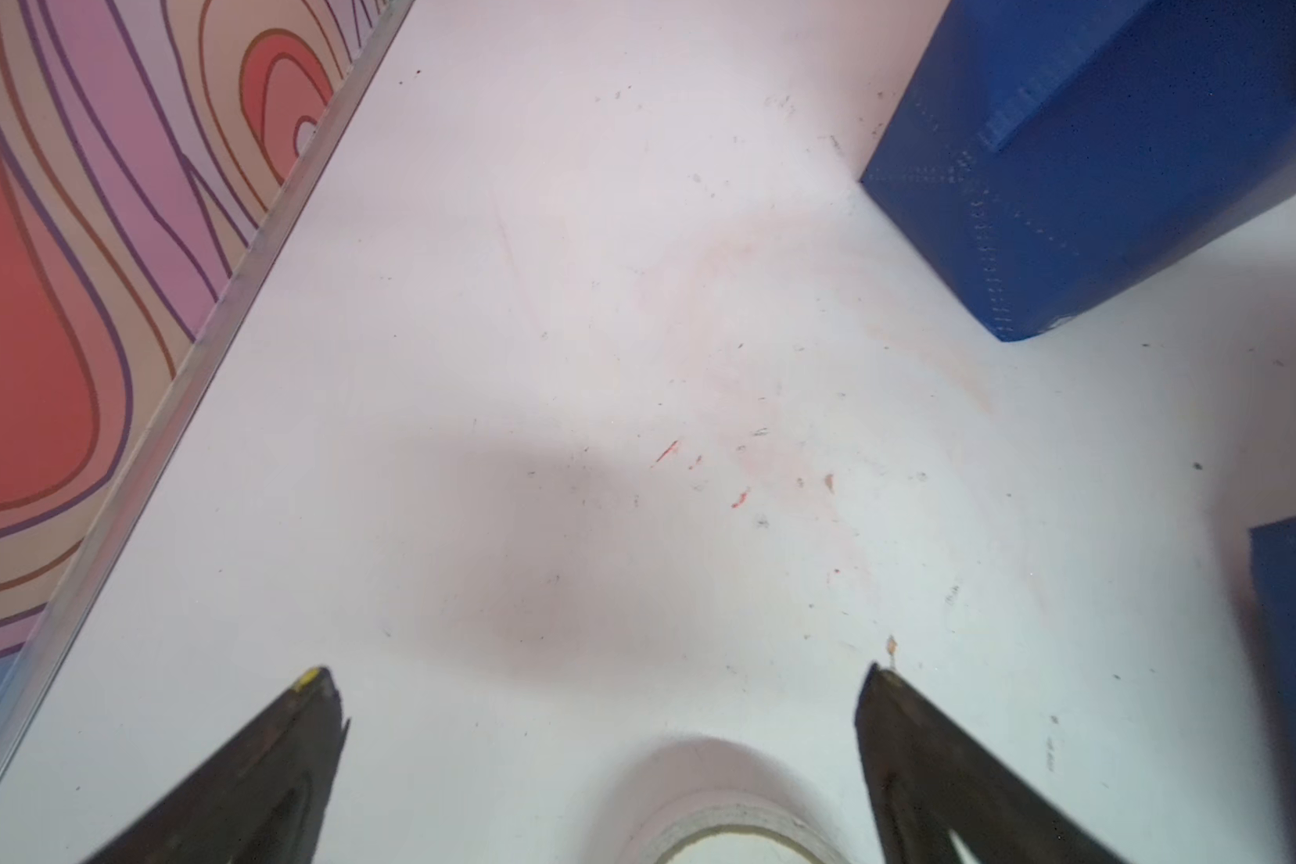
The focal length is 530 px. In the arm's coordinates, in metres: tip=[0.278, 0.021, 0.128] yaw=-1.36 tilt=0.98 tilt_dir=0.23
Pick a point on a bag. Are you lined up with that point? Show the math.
Bag: at (1118, 110)
Where the gripper would land, going straight down: (599, 706)
Offset right in the picture: about 0.179 m
Offset up in the picture: about 0.165 m
Picture right, in the arm's axes = (cos(yaw), sin(yaw)) = (cos(-1.36), sin(-1.36)) = (0.209, -0.978)
Picture up, in the arm's axes = (-sin(yaw), cos(yaw)) = (0.978, 0.209)
Move = offset right * picture right + offset up * picture up = 0.179 * (0.209, -0.978) + 0.165 * (0.978, 0.209) = (0.199, -0.141) m
New position = tip + move = (0.278, 0.021) + (0.199, -0.141) = (0.477, -0.120) m
Length of the move = sqrt(0.199^2 + (-0.141)^2) = 0.244 m
Lined up (within 0.02 m)? 0.244 >= 0.02, so no
